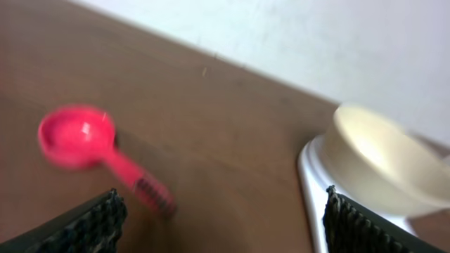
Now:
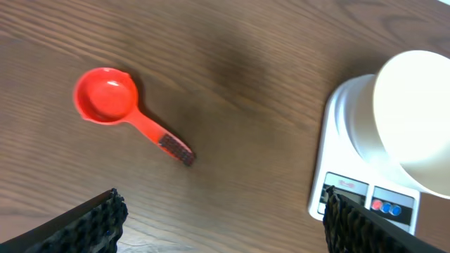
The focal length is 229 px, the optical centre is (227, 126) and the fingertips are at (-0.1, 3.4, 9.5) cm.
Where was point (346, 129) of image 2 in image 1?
[325, 175]
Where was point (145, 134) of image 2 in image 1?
[119, 173]
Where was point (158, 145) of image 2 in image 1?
[134, 189]
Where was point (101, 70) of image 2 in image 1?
[77, 109]
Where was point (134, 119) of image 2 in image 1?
[108, 156]
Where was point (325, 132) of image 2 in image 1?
[308, 183]
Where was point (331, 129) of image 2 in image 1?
[311, 179]
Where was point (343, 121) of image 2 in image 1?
[321, 168]
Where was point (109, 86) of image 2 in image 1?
[82, 126]
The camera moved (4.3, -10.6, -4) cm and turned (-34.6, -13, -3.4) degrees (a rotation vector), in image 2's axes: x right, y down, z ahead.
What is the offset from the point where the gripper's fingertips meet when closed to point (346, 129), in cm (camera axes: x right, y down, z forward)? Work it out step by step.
In image 1: (325, 175)
Lens distortion: small
Corrected for the turn = (325, 175) rotated by (34.6, 13, 3.4) degrees = (404, 36)
Shift in y = 36 - 129 = -93 px
Pixels from centre = 36 - 126 = -90 px
Depth = (focal length · move down - pixels from centre · move ahead) / shift = (229 · (-10.6) - (-90) · (-4)) / (-93) = (-2427.4 - 360) / (-93) = -2787.4 / (-93) = 30.0 cm
Right of the camera = (x - centre x) · depth / focal length = (346 - 227) · 30.0 / 229 = 15.6 cm
Down from the camera = (y - centre y) · depth / focal length = (129 - 126) · 30.0 / 229 = 0.4 cm
Offset = (right, down, depth) - fingertips = (15.6, 0.4, 30.0) - (-0.1, 3.4, 9.5) = (15.7, -3.0, 20.5) cm
Would the fingertips close on that exact spot? no
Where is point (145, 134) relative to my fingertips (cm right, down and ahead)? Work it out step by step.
In image 1: (119, 173)
Lens distortion: small
Corrected for the turn = (119, 173) rotated by (34.6, 13, 3.4) degrees = (175, 25)
Shift in y = 25 - 134 = -109 px
Pixels from centre = 25 - 126 = -101 px
Depth = (focal length · move down - pixels from centre · move ahead) / shift = (229 · (-10.6) - (-101) · (-4)) / (-109) = (-2427.4 - 404) / (-109) = -2831.4 / (-109) = 26.0 cm
Right of the camera = (x - centre x) · depth / focal length = (145 - 227) · 26.0 / 229 = -9.3 cm
Down from the camera = (y - centre y) · depth / focal length = (134 - 126) · 26.0 / 229 = 0.9 cm
Offset = (right, down, depth) - fingertips = (-9.3, 0.9, 26.0) - (-0.1, 3.4, 9.5) = (-9.2, -2.5, 16.5) cm
Would the fingertips close on that exact spot? no
